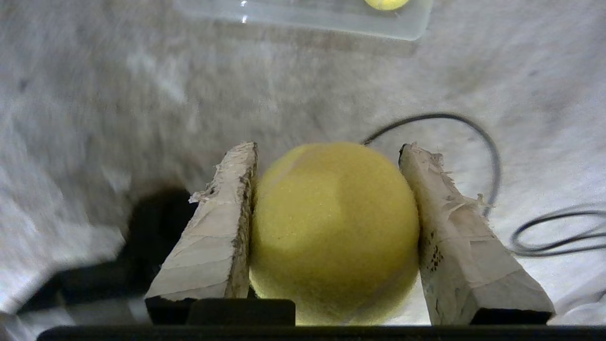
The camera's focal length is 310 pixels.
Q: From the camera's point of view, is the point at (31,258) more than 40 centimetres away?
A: yes
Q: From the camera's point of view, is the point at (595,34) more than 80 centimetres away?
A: no
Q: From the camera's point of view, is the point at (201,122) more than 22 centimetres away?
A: yes
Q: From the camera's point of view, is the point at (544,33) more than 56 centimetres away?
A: no
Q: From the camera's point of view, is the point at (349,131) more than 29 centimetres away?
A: yes
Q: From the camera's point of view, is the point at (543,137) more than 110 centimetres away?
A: no
